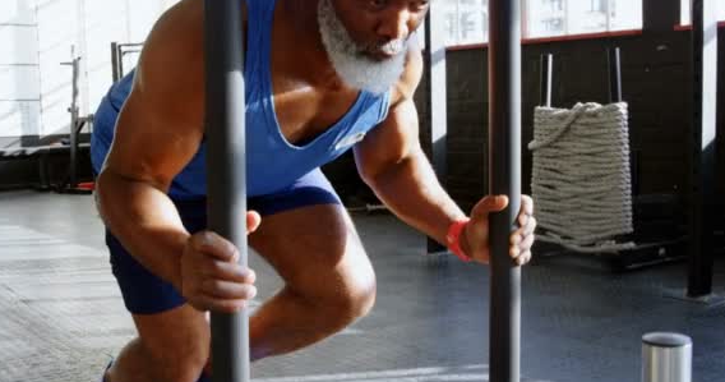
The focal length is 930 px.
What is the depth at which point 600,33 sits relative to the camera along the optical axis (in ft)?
14.7

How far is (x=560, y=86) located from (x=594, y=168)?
1.09 meters

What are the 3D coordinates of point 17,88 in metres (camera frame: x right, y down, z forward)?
(-2.95, -0.87, 7.90)

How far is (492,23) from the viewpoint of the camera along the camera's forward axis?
921 mm

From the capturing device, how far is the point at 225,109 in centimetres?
71

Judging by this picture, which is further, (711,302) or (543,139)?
(543,139)

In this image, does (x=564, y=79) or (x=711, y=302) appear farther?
(x=564, y=79)

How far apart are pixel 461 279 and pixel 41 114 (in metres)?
5.54

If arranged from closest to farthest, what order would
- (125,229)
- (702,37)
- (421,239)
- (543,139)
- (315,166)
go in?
(125,229), (315,166), (702,37), (543,139), (421,239)

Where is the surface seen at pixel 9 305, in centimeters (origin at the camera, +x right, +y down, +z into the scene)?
(-127, 41, 333)

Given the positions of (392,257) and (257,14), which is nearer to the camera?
(257,14)

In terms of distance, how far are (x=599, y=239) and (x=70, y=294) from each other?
2.10 metres

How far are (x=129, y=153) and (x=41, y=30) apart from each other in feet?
23.9

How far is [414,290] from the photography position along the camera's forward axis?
342 cm

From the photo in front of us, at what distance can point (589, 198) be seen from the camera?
12.4ft

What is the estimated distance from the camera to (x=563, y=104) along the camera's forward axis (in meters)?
4.74

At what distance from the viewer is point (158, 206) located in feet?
4.00

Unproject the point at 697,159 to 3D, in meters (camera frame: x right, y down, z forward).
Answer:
(1.11, -0.11, 3.08)

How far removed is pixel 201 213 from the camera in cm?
170

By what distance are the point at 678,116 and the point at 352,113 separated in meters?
3.16

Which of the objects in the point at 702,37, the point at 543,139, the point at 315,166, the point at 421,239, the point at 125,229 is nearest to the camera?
the point at 125,229

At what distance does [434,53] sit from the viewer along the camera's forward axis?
407 cm

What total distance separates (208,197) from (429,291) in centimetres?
272
